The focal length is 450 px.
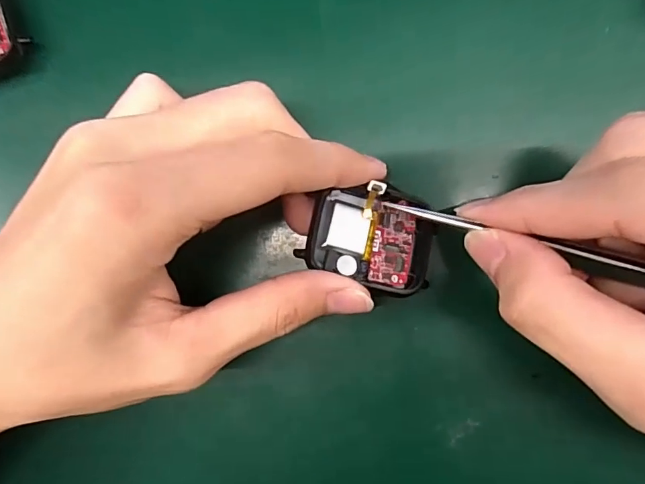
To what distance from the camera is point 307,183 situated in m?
0.14

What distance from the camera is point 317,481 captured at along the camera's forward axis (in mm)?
186

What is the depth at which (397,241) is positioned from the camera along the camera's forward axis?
16.5cm

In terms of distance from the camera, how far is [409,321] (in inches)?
7.06

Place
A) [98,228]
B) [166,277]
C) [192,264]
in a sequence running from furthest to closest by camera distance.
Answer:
[192,264] → [166,277] → [98,228]

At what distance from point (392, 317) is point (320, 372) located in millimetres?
38

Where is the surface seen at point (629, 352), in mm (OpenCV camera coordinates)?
(77, 29, 117)

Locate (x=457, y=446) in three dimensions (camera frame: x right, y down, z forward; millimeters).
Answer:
(53, 82, 174)

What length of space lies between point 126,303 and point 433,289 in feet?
0.37

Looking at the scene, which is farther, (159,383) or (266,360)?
(266,360)

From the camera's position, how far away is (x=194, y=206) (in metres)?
0.12

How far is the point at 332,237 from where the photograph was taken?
0.16 metres

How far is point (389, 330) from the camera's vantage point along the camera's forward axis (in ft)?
0.59

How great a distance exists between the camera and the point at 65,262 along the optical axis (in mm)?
109

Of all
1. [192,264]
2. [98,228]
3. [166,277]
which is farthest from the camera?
[192,264]

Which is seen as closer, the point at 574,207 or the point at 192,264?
the point at 574,207

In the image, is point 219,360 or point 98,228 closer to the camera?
point 98,228

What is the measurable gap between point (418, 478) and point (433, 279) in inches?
3.27

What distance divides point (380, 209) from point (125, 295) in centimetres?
9.1

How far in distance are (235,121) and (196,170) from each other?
0.03 metres

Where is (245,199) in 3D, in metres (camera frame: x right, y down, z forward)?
(-0.022, -0.011, 0.127)

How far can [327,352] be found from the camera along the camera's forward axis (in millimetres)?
182

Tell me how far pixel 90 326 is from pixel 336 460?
4.71 inches
